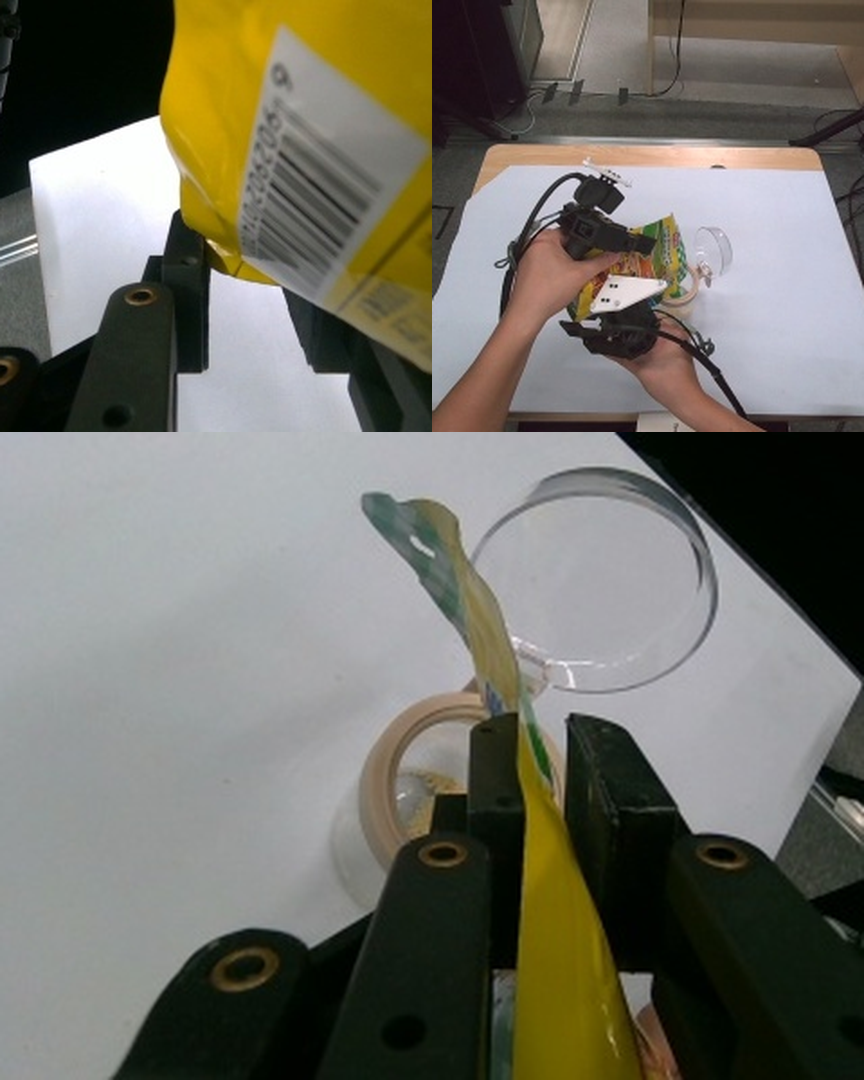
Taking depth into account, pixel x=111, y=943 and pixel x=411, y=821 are 0.135 m apart.
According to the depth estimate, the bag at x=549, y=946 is 0.073 m from the camera.
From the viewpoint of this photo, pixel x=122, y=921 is 0.250 m away.
